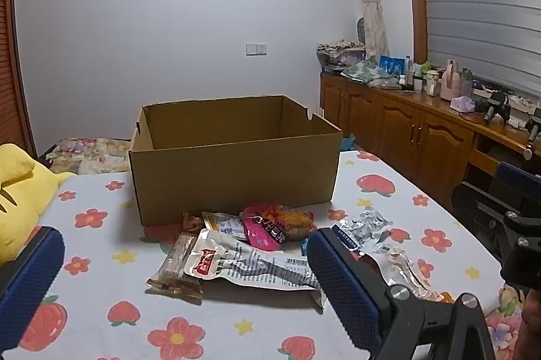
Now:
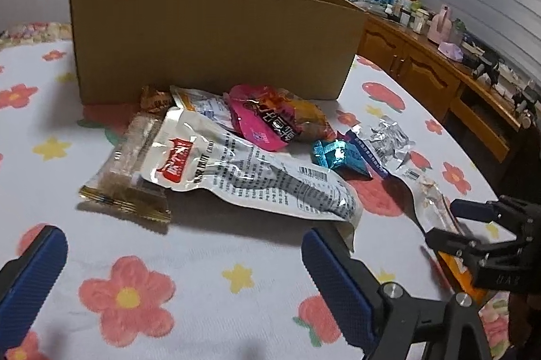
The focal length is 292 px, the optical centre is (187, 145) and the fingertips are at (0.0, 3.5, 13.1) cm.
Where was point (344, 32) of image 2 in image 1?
[327, 154]
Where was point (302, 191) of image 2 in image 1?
[286, 274]
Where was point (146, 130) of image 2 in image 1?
[187, 244]
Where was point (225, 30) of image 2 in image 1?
[236, 171]
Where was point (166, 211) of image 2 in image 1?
[200, 291]
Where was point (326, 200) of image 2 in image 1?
[302, 278]
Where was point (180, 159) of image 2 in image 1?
[207, 261]
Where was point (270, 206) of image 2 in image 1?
[264, 285]
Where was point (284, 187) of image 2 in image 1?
[273, 272]
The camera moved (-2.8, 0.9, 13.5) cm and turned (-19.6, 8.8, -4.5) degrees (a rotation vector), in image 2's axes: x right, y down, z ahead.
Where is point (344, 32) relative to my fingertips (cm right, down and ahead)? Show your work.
Match in image 1: (327, 154)
Lens distortion: too large to triangulate
Depth ≈ 26.6 cm
Right of the camera ≈ 17.1 cm
Down from the camera ≈ -12.3 cm
Offset = (right, down, depth) - fingertips = (17.1, -12.3, 26.6) - (0.0, 3.5, 13.1) = (17.1, -15.8, 13.5) cm
Between the fingers? no
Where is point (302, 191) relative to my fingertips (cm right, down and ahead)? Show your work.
Match in image 1: (286, 274)
Lens distortion: too large to triangulate
Depth ≈ 19.3 cm
Right of the camera ≈ 8.2 cm
Down from the camera ≈ 3.2 cm
Offset = (right, down, depth) - fingertips = (8.2, 3.2, 19.3) - (0.0, 3.5, 13.1) = (8.2, -0.3, 6.2) cm
Between the fingers? no
